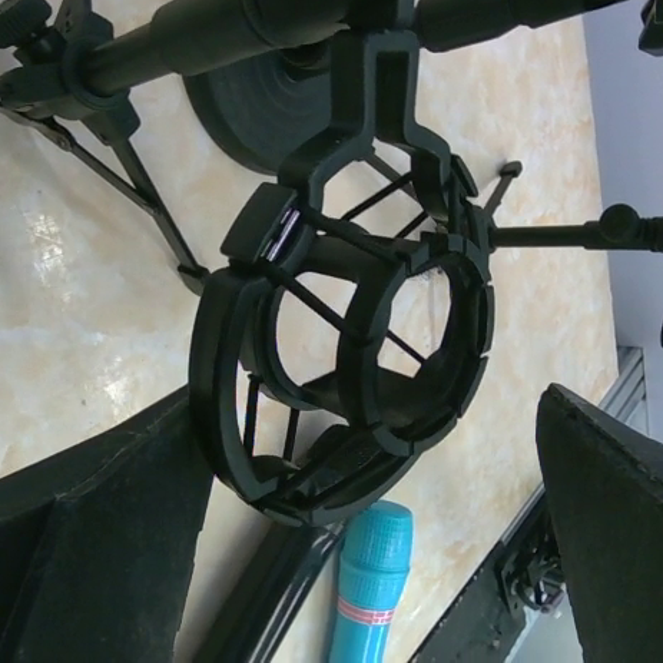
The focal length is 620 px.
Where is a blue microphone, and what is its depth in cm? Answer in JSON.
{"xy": [373, 584], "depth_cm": 38.3}
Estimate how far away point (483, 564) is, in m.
0.556
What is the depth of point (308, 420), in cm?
37.8
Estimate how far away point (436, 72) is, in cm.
45.3
